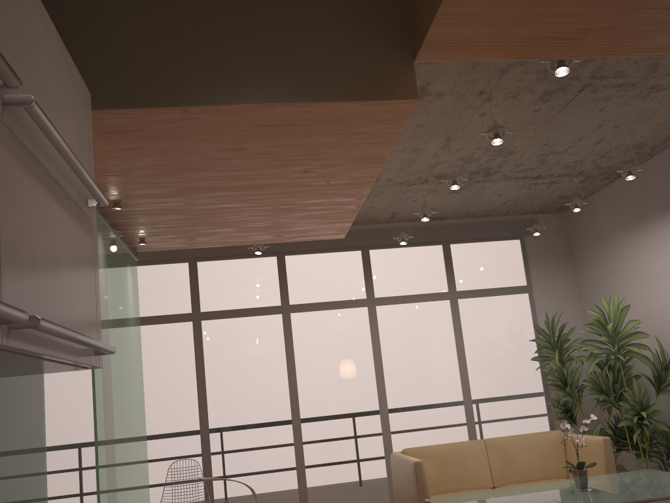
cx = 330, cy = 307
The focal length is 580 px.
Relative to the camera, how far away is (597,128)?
491 centimetres

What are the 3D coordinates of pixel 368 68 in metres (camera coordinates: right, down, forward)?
(0.16, -1.03, 2.49)

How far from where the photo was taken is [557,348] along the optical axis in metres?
6.54

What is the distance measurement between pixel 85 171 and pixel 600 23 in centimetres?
217

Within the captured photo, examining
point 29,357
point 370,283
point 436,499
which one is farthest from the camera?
point 370,283

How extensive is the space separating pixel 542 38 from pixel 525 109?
2093 mm

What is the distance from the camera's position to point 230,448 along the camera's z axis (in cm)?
640

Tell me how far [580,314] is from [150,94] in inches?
247

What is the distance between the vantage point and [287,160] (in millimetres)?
2987

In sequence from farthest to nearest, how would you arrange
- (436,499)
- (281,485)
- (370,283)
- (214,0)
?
(370,283), (281,485), (436,499), (214,0)

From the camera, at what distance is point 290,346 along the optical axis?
6660 millimetres

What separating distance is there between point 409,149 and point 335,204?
151 centimetres

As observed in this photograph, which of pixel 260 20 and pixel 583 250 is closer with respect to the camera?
pixel 260 20

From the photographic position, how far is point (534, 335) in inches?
278

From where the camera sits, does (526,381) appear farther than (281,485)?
Yes

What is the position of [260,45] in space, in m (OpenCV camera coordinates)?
(-0.30, -1.11, 2.44)

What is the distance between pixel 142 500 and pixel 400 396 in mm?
3573

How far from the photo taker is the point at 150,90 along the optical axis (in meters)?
2.34

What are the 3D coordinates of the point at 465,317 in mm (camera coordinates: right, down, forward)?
(1632, 125, 6995)

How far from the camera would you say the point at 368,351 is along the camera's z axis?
678 centimetres

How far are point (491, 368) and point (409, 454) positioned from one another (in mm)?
2016

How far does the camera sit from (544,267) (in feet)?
23.8

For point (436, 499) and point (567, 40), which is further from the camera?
point (436, 499)
